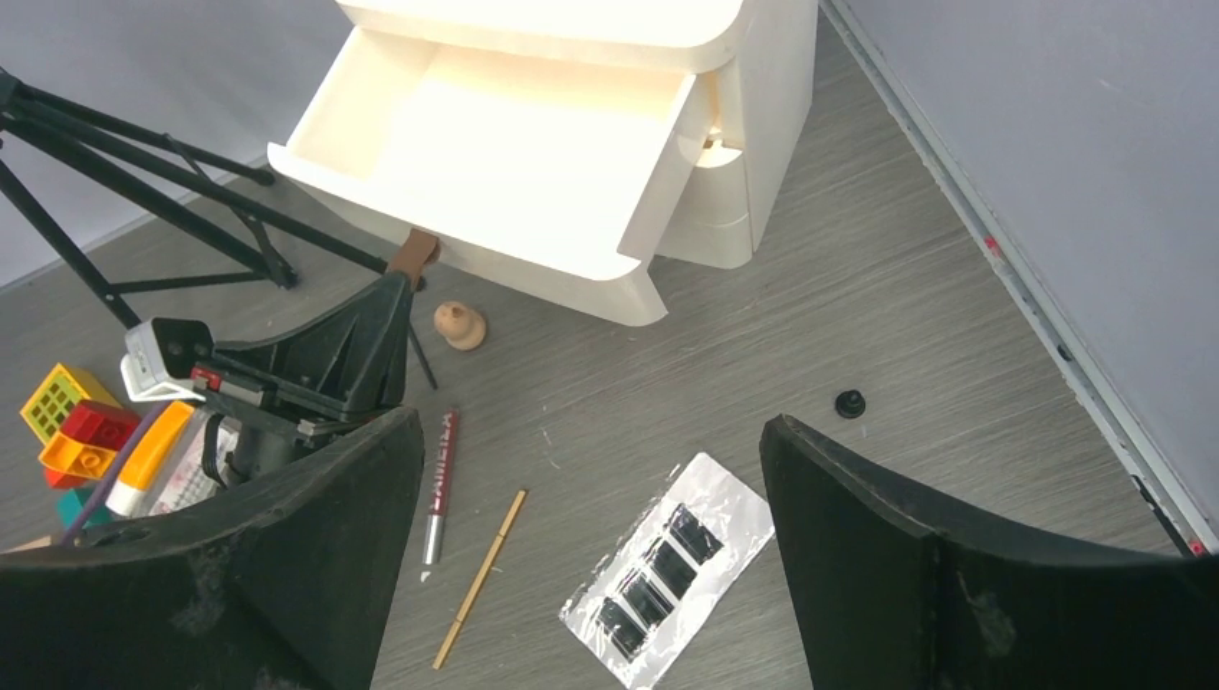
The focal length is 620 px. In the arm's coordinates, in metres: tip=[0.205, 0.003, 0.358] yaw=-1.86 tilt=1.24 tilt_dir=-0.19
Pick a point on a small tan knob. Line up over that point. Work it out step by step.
Small tan knob: pixel (459, 322)
Where the gripper would land: (721, 530)
Gap right in the picture ≈ -0.206 m
Gap up in the picture ≈ 0.173 m
Picture right, in the arm's axes = (cos(yaw), sin(yaw)) = (cos(-1.86), sin(-1.86)) = (-0.285, -0.958)
Picture up, in the arm's axes = (-sin(yaw), cos(yaw)) = (0.958, -0.285)
Move = gap right * picture right + gap up * picture up = -0.206 * (-0.285, -0.958) + 0.173 * (0.958, -0.285) = (0.224, 0.148) m
Goal = tip + move = (0.205, 0.003) + (0.224, 0.148) = (0.429, 0.151) m
Length of the move = sqrt(0.224^2 + 0.148^2) = 0.268 m
Lined up to begin with (within 0.02 m)? 0.268 >= 0.02, so no
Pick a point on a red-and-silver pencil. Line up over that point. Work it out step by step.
Red-and-silver pencil: pixel (442, 477)
Where the gripper would land: (721, 530)
Gap right in the picture ≈ -0.231 m
Gap up in the picture ≈ 0.048 m
Picture right, in the arm's axes = (cos(yaw), sin(yaw)) = (cos(-1.86), sin(-1.86)) = (-0.285, -0.958)
Picture up, in the arm's axes = (-sin(yaw), cos(yaw)) = (0.958, -0.285)
Move = gap right * picture right + gap up * picture up = -0.231 * (-0.285, -0.958) + 0.048 * (0.958, -0.285) = (0.112, 0.208) m
Goal = tip + move = (0.205, 0.003) + (0.112, 0.208) = (0.317, 0.211) m
Length of the move = sqrt(0.112^2 + 0.208^2) = 0.236 m
Lined up to begin with (within 0.02 m)? 0.236 >= 0.02, so no
